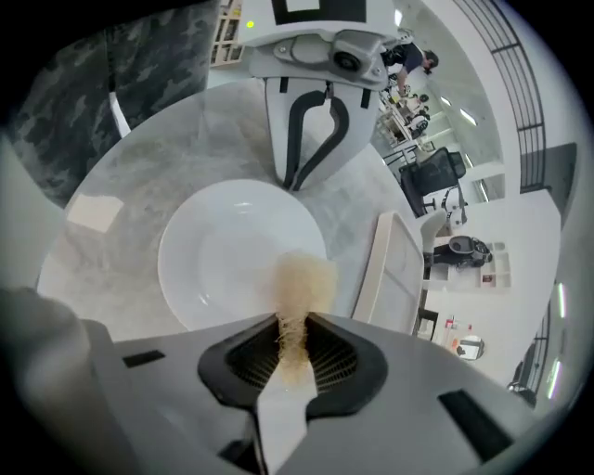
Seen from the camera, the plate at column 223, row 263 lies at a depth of 0.109 meters.
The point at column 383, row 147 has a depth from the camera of 2.270 meters.
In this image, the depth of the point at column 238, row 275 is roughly 0.115 meters.
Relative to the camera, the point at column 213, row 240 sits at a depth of 0.108 meters.
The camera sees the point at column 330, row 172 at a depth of 0.125 meters.
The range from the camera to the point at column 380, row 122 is 2.454 meters.
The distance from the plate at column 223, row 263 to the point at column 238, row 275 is 0.017 meters.
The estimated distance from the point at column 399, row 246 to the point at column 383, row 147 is 3.188 meters.
